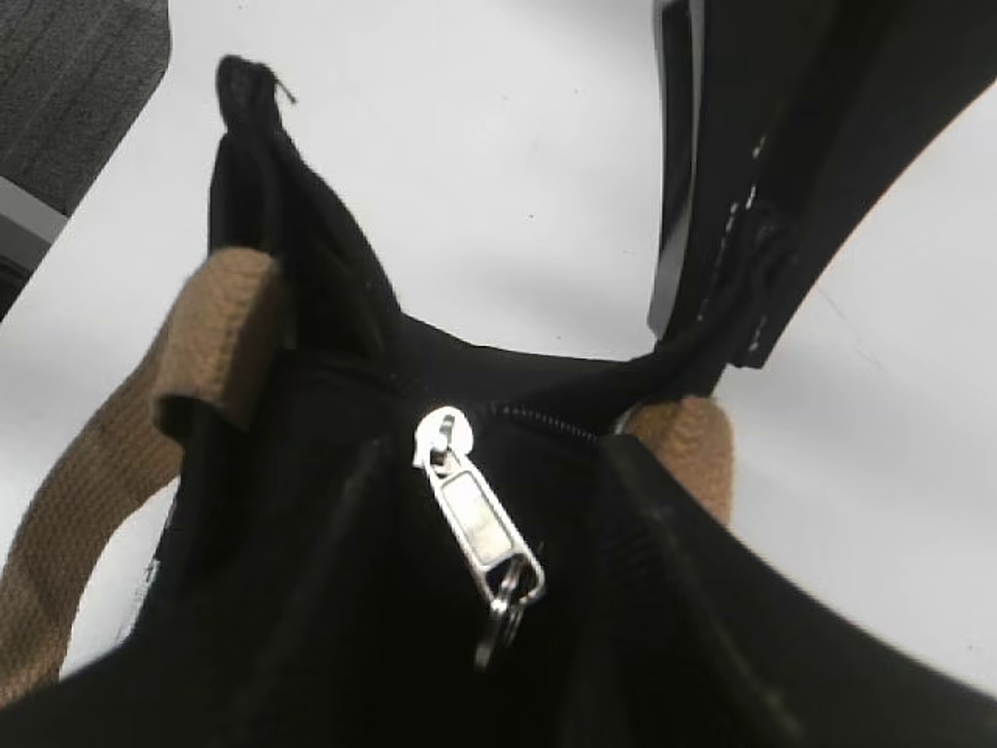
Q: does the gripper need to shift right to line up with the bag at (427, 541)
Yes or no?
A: No.
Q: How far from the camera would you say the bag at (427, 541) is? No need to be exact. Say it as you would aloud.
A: Twelve centimetres.
